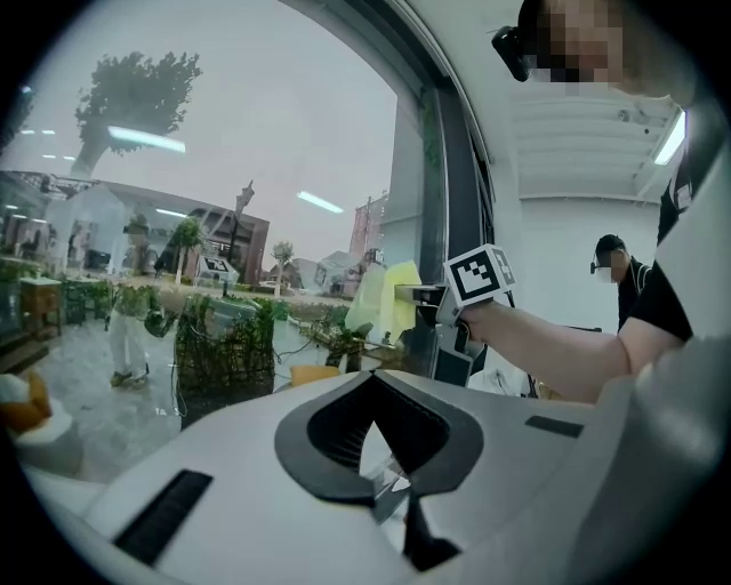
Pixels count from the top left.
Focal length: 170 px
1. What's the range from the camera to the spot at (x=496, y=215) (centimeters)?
approximately 122.0 centimeters
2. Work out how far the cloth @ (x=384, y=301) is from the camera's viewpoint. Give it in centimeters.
approximately 32.1 centimeters
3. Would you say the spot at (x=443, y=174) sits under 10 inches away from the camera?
no
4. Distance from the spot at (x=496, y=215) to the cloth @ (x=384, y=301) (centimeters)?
approximately 155.0 centimeters
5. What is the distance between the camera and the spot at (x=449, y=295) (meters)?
approximately 0.235 meters
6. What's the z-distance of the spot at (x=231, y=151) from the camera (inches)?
approximately 8.5 inches
